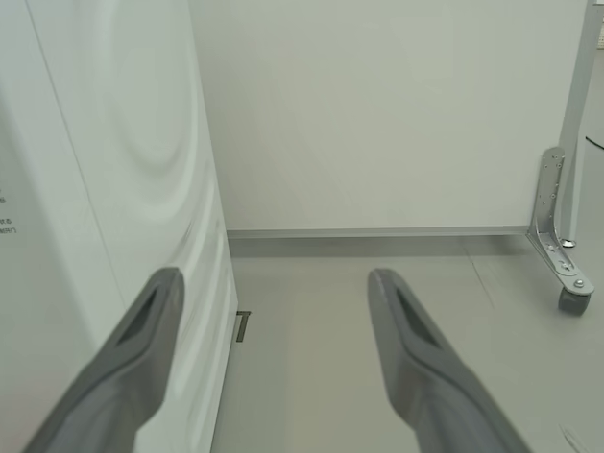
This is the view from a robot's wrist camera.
For this image, is the camera closer to the spot at (305, 191) or not, when compared with the spot at (544, 341)? Yes or no?
Answer: no
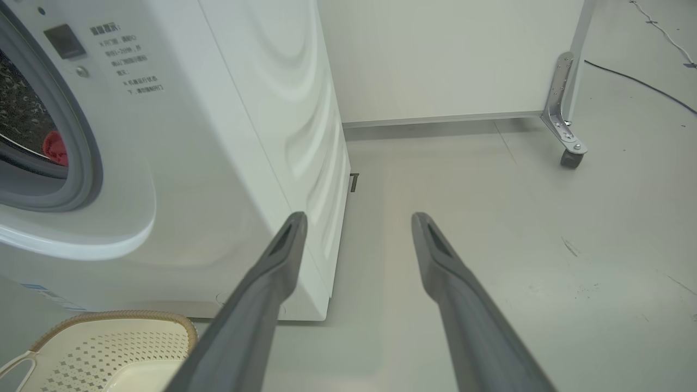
For this image, is the camera closer to the spot at (617, 166) or not, when compared with the spot at (321, 186)? Yes or no?
Answer: no
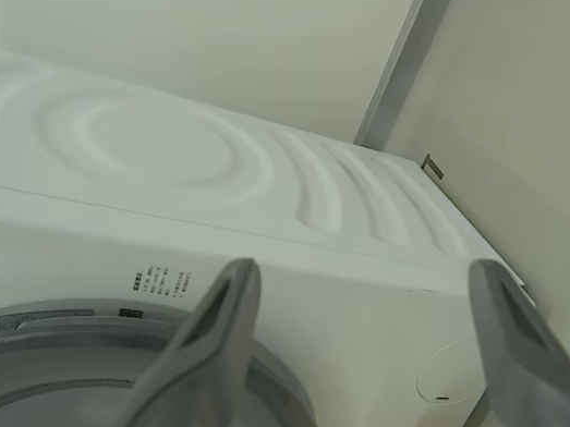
For this image, is the camera closer to the spot at (456, 328) or not, when compared with the spot at (377, 195)? Yes or no?
Answer: yes
